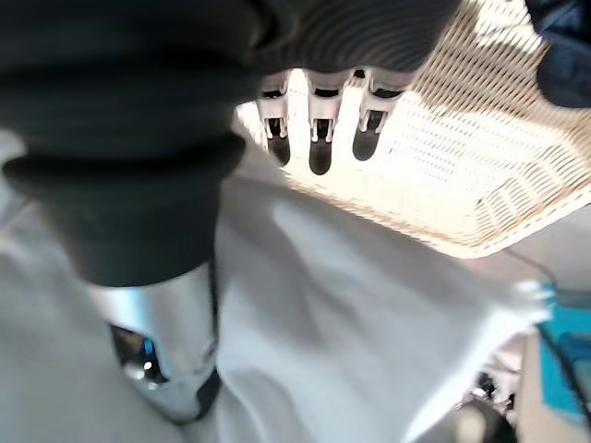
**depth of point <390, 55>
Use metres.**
0.078

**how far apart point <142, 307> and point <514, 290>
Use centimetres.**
11.8

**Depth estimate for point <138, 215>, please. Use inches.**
2.5

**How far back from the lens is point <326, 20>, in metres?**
0.062

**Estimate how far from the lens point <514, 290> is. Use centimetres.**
9.6

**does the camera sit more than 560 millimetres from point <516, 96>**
no

